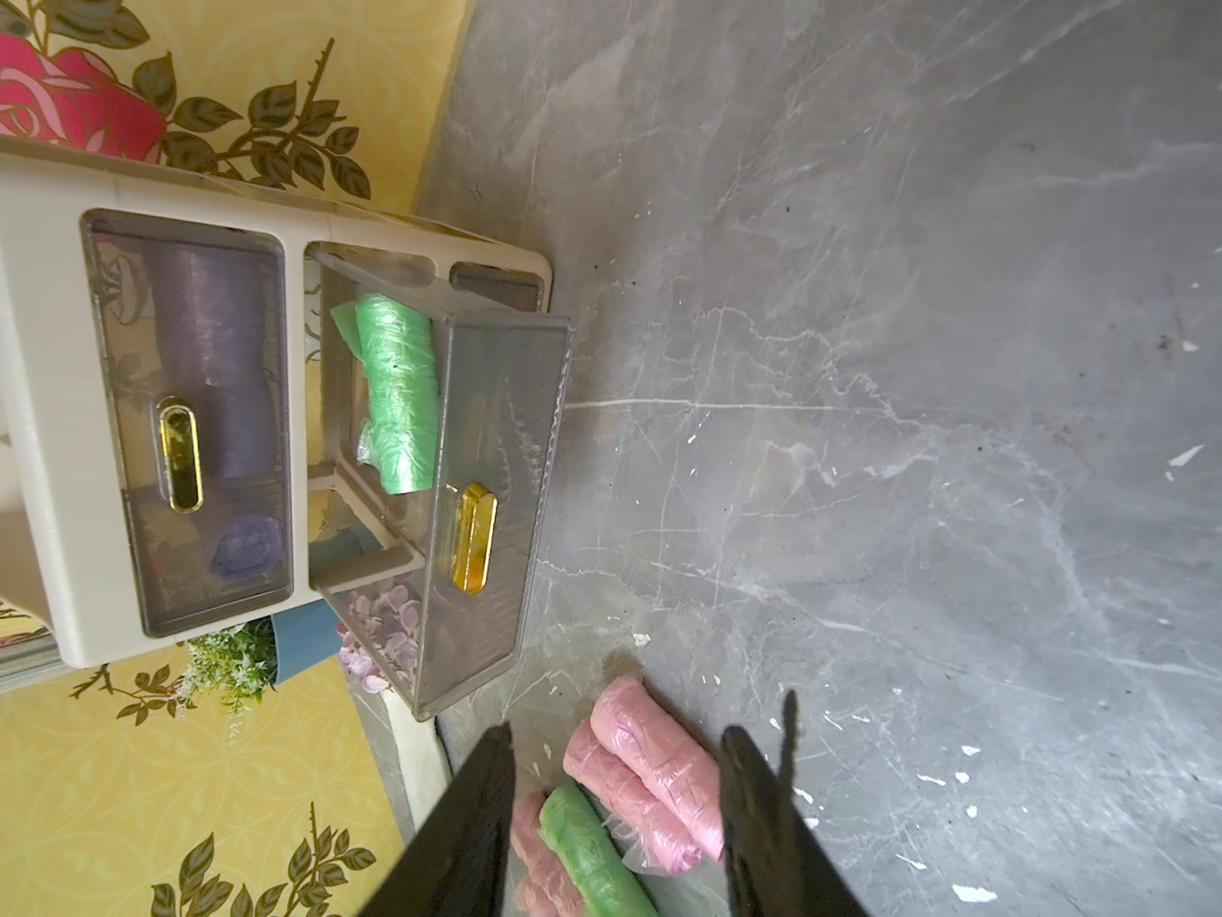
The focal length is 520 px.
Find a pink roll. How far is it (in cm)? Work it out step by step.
Location: (635, 730)
Endpoints: (647, 788), (696, 743)
Apparent span = sqrt((696 - 647)^2 + (788 - 743)^2) = 67 px
Real span ≈ 3.7 cm
Depth = focal length * real span / apparent span = 520 * 3.7 / 67 = 28.7 cm
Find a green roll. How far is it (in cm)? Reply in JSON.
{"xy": [574, 832], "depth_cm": 37.4}
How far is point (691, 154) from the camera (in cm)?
27.0
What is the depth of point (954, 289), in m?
0.199
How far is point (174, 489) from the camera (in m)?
0.236
